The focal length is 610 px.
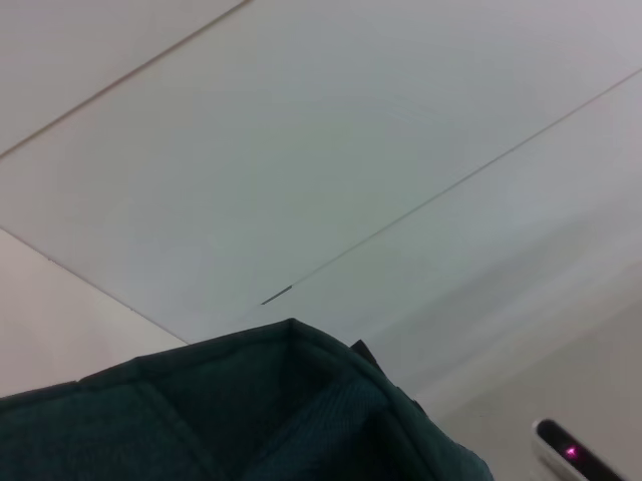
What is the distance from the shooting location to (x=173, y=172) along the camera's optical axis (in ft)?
1.67

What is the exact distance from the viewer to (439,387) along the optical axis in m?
1.40

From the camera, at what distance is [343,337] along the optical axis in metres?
0.93

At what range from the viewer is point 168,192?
0.53 metres

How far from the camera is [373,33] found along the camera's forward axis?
0.49 metres

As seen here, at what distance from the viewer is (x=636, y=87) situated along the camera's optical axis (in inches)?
28.86

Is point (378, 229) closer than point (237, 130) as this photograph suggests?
No

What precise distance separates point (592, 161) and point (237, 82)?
1.864ft

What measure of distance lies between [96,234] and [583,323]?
133.8 cm

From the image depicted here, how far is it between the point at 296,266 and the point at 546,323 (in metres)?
0.87

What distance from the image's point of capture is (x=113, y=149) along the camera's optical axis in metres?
0.47

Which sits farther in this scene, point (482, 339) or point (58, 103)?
point (482, 339)

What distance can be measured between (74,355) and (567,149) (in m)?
0.62

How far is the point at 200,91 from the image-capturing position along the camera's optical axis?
45.9 cm

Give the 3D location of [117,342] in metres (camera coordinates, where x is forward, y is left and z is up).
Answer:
(0.568, 0.182, -0.092)

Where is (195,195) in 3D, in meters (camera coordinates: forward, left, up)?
(0.542, 0.106, 0.042)

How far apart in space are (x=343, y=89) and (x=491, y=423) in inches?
54.47

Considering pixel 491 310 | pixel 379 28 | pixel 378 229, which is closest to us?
pixel 379 28

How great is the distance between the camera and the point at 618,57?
0.67 metres

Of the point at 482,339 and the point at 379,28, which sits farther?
the point at 482,339

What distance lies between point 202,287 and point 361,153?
223 mm

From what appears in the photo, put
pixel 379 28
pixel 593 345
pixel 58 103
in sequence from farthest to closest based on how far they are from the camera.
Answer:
pixel 593 345 > pixel 379 28 > pixel 58 103

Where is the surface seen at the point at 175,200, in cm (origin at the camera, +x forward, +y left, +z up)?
(53.6, 12.2, 3.7)
